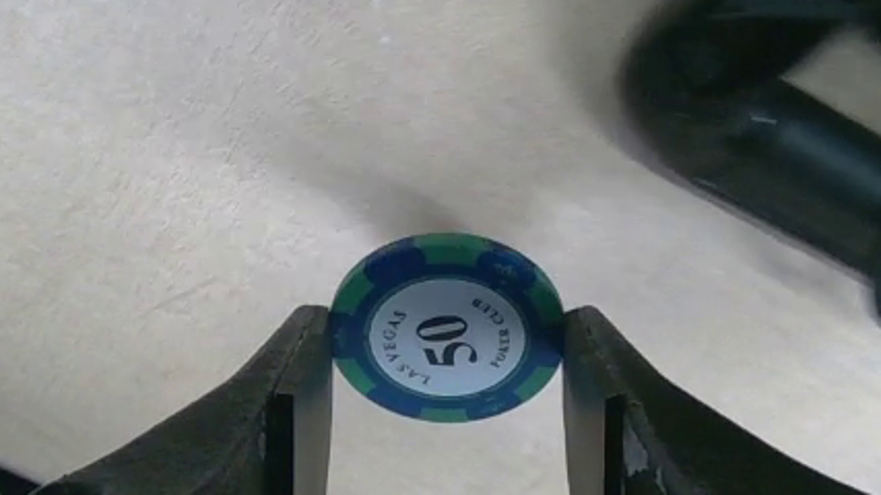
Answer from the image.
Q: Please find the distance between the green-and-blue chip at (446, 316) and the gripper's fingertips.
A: Estimated at 0.4 cm.
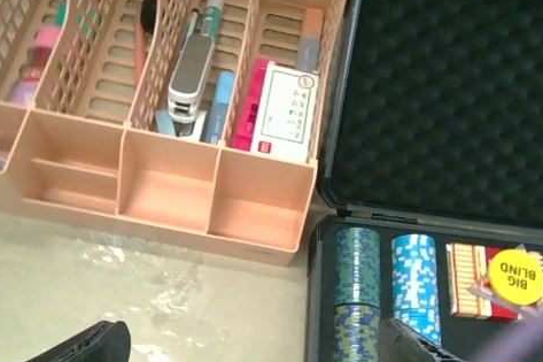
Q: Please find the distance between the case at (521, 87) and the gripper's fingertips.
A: Estimated at 40.9 cm.
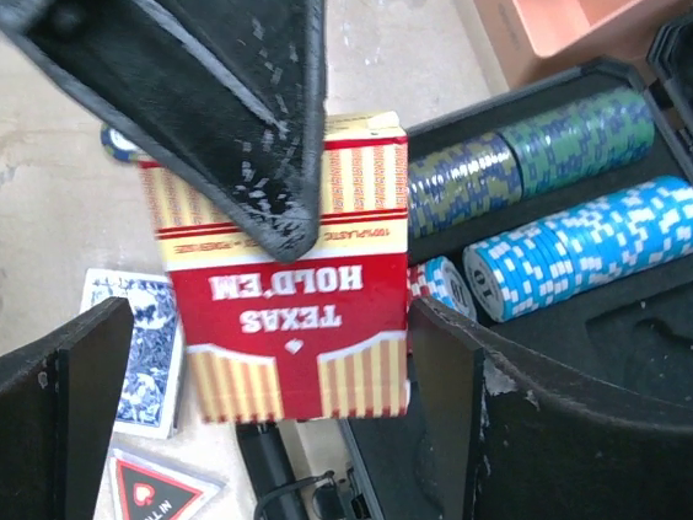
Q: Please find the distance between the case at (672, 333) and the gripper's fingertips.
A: Estimated at 22.4 cm.
